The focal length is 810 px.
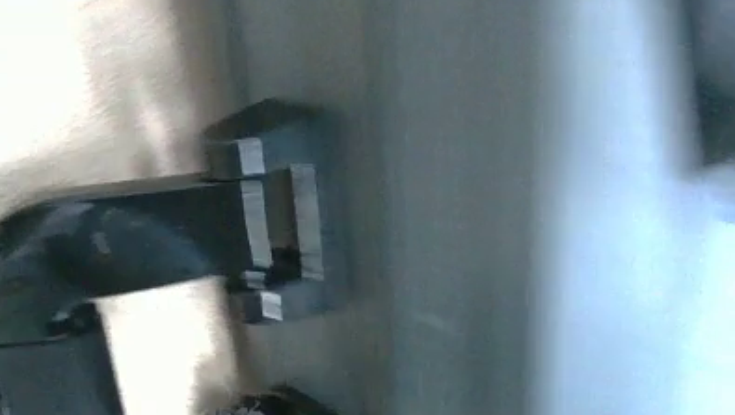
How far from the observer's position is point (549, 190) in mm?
104

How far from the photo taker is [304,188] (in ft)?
0.44

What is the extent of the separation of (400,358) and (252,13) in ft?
0.21

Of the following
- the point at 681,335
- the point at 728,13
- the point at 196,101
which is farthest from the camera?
the point at 196,101

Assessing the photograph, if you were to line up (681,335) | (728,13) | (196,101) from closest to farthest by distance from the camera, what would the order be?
(728,13)
(681,335)
(196,101)

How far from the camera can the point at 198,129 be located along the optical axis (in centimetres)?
16.2

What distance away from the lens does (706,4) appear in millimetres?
94

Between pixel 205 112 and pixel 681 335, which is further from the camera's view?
pixel 205 112

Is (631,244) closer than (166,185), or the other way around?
(631,244)

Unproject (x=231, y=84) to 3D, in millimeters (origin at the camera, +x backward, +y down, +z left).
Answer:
(-151, -23, 26)

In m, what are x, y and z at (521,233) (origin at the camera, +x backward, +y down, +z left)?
(-0.108, 0.004, -0.019)

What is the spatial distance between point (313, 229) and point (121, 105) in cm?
4.6

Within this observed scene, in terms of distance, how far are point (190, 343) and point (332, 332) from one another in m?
0.04

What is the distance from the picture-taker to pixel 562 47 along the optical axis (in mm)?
98

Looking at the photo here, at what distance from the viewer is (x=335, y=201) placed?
0.14m

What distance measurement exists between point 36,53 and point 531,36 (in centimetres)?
8.6

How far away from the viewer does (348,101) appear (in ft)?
0.42

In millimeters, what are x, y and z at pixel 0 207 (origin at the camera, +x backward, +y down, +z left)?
(-139, 0, 66)

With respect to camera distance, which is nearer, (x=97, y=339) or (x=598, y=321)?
(x=598, y=321)

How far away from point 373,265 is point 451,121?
32mm

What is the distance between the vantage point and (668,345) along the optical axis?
4.53 inches

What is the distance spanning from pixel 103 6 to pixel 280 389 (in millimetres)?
84

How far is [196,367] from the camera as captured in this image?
17.4 centimetres
